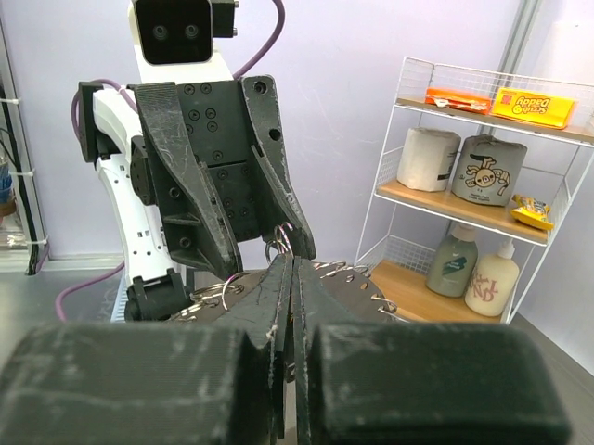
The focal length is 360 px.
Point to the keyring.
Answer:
(281, 243)

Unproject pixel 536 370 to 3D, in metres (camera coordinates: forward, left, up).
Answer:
(0.032, -0.021, -0.013)

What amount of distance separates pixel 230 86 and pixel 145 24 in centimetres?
5.5

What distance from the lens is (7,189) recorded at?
0.749m

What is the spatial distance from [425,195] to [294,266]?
0.608 metres

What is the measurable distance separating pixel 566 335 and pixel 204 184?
33.01 inches

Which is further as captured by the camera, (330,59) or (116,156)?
(330,59)

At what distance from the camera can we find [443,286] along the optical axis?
0.798 m

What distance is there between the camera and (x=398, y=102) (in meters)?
0.620

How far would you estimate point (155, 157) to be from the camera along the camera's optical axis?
0.654ft

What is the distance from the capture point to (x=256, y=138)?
206 millimetres

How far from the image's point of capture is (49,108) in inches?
25.73

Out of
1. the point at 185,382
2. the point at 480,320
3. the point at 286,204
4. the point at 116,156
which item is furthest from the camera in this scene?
the point at 480,320

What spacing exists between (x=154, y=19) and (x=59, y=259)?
73.2 cm

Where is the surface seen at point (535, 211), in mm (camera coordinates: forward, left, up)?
(591, -390, 17)

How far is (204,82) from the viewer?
0.209 m

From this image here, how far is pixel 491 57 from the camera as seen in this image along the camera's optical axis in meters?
0.805

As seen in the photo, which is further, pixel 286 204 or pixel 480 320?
pixel 480 320
